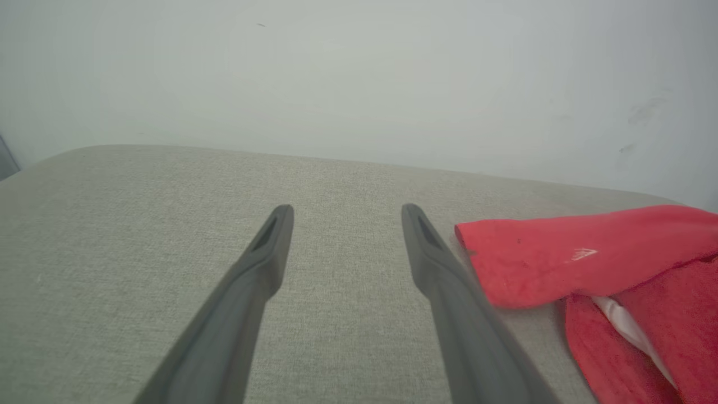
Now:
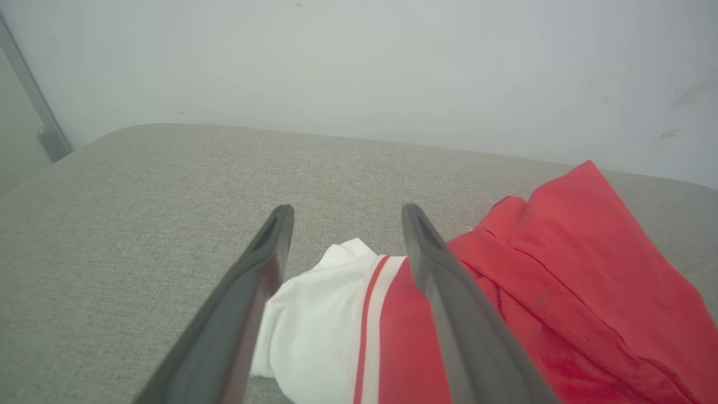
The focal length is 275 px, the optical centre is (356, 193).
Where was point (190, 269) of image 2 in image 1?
[114, 306]
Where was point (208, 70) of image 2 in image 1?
[168, 90]
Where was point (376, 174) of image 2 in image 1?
[337, 195]
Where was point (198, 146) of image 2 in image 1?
[147, 168]
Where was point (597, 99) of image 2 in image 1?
[557, 117]
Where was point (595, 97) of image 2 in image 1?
[555, 115]
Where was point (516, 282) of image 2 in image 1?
hidden
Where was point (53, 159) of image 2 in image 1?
out of view
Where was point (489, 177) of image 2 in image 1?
[454, 194]
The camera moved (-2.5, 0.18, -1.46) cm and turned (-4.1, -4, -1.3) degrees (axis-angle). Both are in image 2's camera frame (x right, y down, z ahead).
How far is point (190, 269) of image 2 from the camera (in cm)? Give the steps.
Same point in image 1: (114, 306)
Lens distortion: too large to triangulate
Depth ≈ 21.4 cm
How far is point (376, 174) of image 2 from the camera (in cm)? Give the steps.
Same point in image 1: (337, 195)
Lens distortion: small
Without the rotation = (337, 195) rotated by (4.1, 4, 1.3) degrees = (356, 175)
Parallax in x = 356 - 376 = -20 px
Pixels from centre = 356 - 356 = 0 px
Depth = (focal length × move right - pixels from centre × move ahead) / parallax = (275 × (-2.5) - 0 × (-1.46)) / (-20) = (-687.5 - 0) / (-20) = -687.5 / (-20) = 34.4 cm
